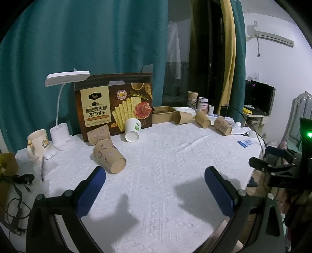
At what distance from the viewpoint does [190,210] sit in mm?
219

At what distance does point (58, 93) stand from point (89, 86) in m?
0.191

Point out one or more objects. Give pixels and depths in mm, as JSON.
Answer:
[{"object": "white cup", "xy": [133, 129], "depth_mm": 454}, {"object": "cracker box", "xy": [114, 109], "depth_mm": 467}, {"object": "worktop", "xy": [175, 155], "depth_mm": 402}]

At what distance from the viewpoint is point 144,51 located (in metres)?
0.514

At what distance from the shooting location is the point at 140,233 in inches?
6.69

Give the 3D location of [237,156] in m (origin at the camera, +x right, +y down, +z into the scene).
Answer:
(0.328, 0.095, 0.383)

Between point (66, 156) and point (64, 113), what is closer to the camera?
point (66, 156)

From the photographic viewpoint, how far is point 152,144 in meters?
0.462

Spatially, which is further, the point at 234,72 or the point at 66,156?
the point at 234,72

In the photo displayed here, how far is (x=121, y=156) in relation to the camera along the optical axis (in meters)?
0.311

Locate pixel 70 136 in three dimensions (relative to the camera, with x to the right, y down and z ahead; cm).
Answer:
(-39.0, 1.7, 45.4)

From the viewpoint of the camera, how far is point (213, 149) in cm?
43.5

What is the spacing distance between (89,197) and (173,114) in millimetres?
623

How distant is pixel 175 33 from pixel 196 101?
114.5cm

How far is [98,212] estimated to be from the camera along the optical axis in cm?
19.9

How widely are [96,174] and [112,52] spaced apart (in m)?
0.578

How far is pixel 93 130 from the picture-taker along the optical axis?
1.372 feet

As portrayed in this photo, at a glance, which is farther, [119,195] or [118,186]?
[118,186]
